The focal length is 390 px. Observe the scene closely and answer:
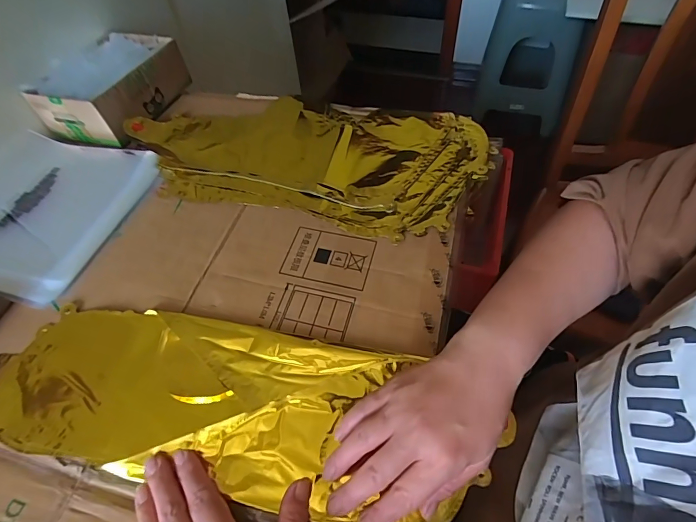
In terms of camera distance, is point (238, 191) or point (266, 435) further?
point (238, 191)

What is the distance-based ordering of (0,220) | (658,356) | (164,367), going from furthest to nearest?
(0,220)
(164,367)
(658,356)

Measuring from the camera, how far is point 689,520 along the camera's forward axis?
17.8cm

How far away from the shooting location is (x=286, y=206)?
18.20 inches

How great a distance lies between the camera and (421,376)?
0.934 ft

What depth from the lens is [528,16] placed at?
174.4 cm

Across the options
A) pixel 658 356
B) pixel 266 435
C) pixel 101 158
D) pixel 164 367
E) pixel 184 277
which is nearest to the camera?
pixel 658 356

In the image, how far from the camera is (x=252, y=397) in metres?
0.33

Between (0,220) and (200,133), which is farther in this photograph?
(200,133)

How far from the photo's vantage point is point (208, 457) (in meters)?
0.30

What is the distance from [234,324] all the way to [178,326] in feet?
0.17

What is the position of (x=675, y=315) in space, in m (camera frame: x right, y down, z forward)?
(0.189, 0.031, 0.221)

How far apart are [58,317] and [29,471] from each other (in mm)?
141

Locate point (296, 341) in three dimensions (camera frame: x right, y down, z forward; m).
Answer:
(-0.047, 0.074, 0.358)

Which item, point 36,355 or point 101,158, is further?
point 101,158

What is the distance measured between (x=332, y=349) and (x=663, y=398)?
0.765 ft

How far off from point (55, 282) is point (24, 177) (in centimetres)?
20.5

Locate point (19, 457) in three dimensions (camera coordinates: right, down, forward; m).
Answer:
(-0.264, 0.158, 0.319)

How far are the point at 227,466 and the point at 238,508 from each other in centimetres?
2.9

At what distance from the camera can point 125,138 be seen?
544 millimetres

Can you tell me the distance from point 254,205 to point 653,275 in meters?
0.39

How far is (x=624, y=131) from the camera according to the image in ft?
2.90

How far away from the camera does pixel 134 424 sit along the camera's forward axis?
0.32 meters
